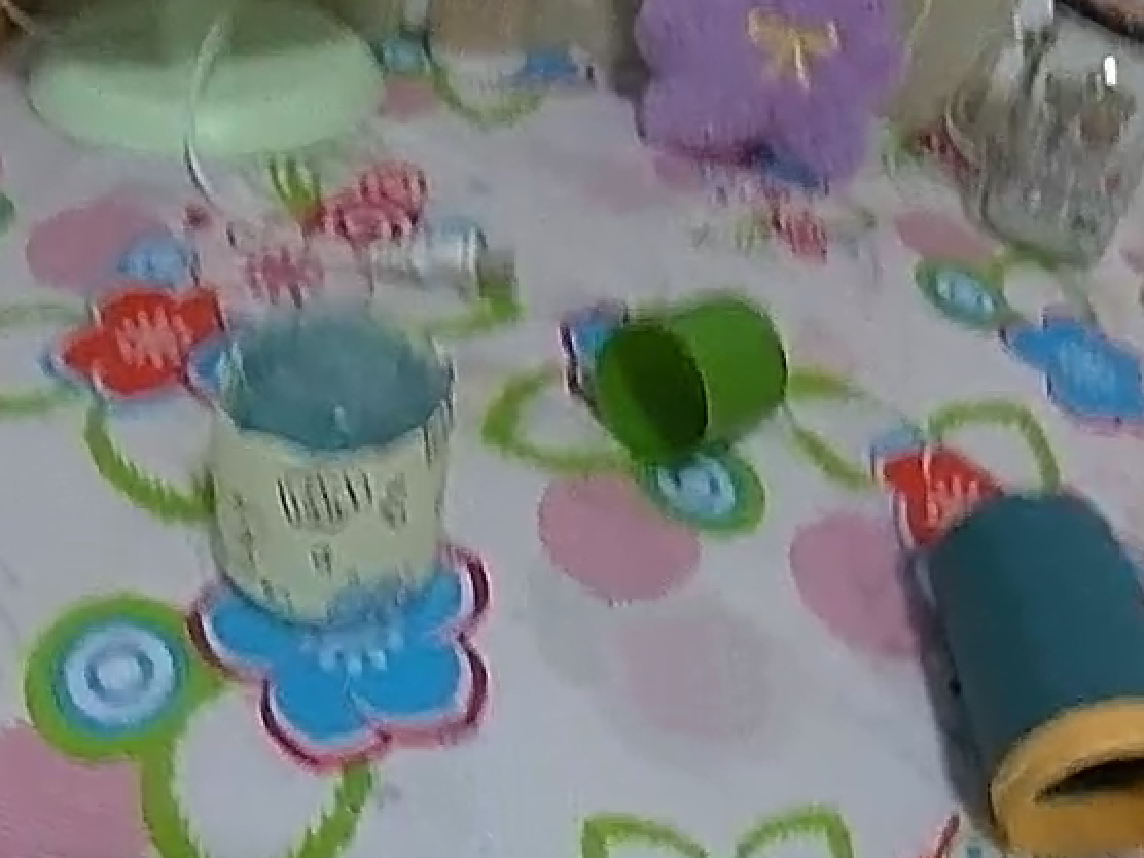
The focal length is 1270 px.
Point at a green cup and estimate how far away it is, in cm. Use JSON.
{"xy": [694, 375], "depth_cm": 42.7}
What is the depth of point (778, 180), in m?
0.604
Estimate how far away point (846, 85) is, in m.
0.574
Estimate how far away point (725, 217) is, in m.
0.566
